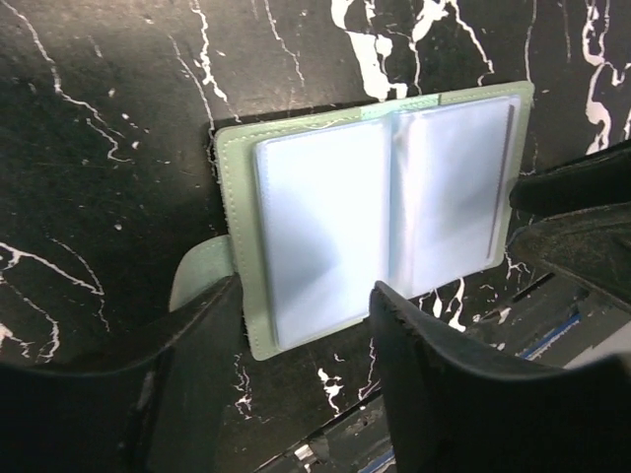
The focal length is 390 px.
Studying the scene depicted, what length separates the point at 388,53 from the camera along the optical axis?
15.3 cm

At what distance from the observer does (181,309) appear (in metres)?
0.108

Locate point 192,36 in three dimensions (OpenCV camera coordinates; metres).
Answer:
(-0.037, -0.064, 0.121)

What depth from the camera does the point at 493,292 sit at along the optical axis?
0.252 metres

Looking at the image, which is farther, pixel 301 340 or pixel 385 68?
pixel 301 340

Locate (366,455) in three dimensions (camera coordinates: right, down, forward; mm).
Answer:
(40, 151, 267)

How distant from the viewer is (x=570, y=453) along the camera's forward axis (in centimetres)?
4.1

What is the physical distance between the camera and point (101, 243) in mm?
133

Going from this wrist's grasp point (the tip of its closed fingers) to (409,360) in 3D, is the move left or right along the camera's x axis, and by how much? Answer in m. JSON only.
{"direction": "right", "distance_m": 0.026}

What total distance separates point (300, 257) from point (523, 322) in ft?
0.716

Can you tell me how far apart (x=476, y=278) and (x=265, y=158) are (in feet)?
0.541

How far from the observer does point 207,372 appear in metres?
0.105

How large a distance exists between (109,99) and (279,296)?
9.4 centimetres

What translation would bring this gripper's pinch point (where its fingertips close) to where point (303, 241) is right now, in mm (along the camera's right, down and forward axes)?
(0, -18, 7)

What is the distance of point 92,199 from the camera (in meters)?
0.127

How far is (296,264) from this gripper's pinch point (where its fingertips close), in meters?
0.013

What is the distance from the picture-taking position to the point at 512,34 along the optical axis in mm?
177

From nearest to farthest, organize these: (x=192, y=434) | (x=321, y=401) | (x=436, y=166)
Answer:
(x=192, y=434) → (x=436, y=166) → (x=321, y=401)

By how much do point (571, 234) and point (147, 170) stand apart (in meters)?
0.157

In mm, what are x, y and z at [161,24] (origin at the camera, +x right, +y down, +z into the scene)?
(-45, -65, 116)

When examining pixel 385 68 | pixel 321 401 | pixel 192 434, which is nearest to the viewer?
pixel 192 434

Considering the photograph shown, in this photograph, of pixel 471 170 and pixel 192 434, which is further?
pixel 471 170

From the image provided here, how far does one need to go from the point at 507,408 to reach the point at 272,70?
4.93 inches

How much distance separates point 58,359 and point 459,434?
0.142 meters

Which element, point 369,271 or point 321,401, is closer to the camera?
point 369,271

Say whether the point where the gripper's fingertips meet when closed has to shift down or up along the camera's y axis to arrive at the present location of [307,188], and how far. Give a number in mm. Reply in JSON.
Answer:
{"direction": "up", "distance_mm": 38}

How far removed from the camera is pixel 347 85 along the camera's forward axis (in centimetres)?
15.1
